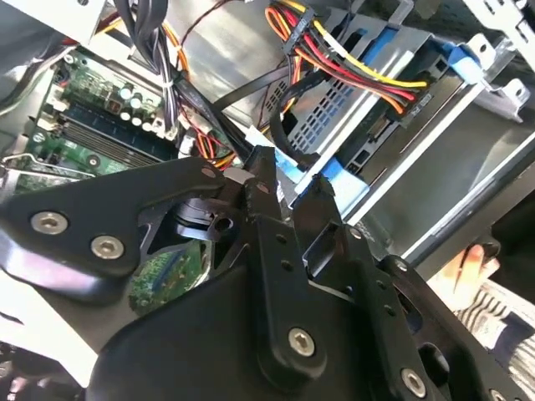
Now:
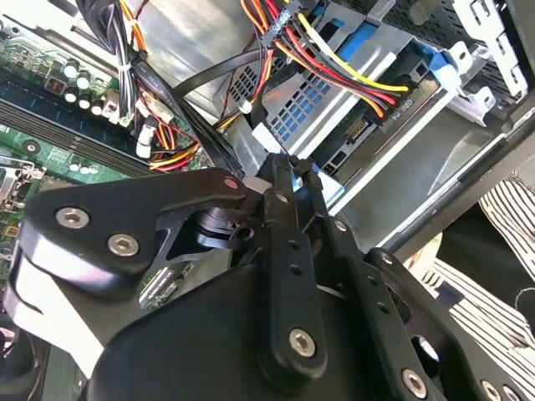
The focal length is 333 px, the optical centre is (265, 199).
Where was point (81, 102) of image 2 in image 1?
[134, 119]
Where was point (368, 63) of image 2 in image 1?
[388, 64]
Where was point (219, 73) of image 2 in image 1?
[254, 89]
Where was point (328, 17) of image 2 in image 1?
[353, 28]
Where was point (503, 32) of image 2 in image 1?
[523, 20]
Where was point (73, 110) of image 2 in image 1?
[128, 127]
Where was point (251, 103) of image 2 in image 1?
[282, 112]
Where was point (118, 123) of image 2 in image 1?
[164, 137]
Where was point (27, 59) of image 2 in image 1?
[92, 85]
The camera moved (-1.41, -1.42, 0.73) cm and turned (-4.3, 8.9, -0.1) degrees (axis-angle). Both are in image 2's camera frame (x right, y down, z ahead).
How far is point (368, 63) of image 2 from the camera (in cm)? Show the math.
In image 1: (388, 64)
Lens distortion: small
Corrected for the turn = (388, 64) rotated by (4.3, -8.9, 0.1) degrees = (335, 41)
Parallax in x = 335 - 368 = -33 px
Pixels from centre = 335 - 265 = 70 px
Depth = (focal length · move right - pixels from centre · move ahead) / parallax = (333 · (-1.41) - 70 · 0.73) / (-33) = (-469.53 - 51.1) / (-33) = -520.63 / (-33) = 15.8 cm
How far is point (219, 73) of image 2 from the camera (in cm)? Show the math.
In image 1: (254, 89)
Lens distortion: small
Corrected for the turn = (254, 89) rotated by (4.3, -8.9, 0.1) degrees = (201, 58)
Parallax in x = 201 - 219 = -18 px
Pixels from centre = 201 - 265 = -64 px
Depth = (focal length · move right - pixels from centre · move ahead) / parallax = (333 · (-1.41) - (-64) · 0.73) / (-18) = (-469.53 - (-46.72)) / (-18) = -422.81 / (-18) = 23.5 cm
